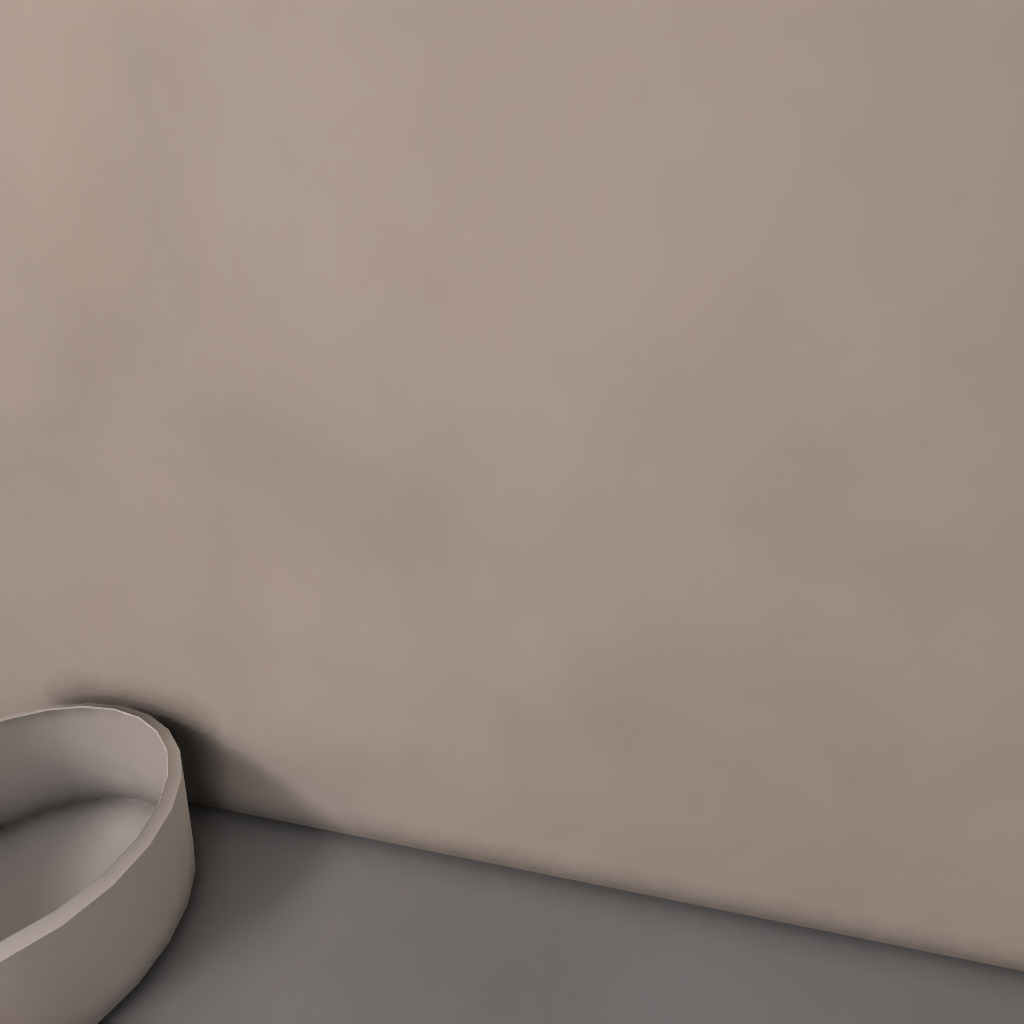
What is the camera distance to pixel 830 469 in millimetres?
438

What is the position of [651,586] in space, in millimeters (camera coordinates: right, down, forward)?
(131, 70, 497)

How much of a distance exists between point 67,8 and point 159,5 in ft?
0.225

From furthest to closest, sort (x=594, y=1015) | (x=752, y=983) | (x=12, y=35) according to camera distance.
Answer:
1. (x=752, y=983)
2. (x=594, y=1015)
3. (x=12, y=35)

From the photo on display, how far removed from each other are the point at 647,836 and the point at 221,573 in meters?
0.565

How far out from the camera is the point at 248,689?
0.601m

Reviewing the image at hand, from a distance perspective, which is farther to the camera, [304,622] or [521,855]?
[521,855]

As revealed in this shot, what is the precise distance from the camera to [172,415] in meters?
0.480

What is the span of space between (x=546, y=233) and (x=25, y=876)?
33.32 inches

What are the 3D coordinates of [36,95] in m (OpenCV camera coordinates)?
(-0.352, -0.308, 0.392)

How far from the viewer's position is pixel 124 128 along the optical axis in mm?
394

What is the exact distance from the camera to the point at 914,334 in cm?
39.3

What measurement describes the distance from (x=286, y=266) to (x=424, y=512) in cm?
23.0

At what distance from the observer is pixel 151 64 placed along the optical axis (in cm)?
37.7

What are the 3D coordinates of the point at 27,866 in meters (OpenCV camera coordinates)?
(-0.540, 0.395, 0.591)

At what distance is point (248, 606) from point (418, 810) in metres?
0.326

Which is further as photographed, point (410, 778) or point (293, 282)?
point (410, 778)

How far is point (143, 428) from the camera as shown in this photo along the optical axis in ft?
1.602

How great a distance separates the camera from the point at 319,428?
47.0cm

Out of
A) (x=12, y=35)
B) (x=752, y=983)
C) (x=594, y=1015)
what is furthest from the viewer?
(x=752, y=983)

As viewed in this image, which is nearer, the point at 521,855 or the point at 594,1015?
the point at 594,1015

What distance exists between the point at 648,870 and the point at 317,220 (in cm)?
77.3

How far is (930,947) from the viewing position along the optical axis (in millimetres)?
650
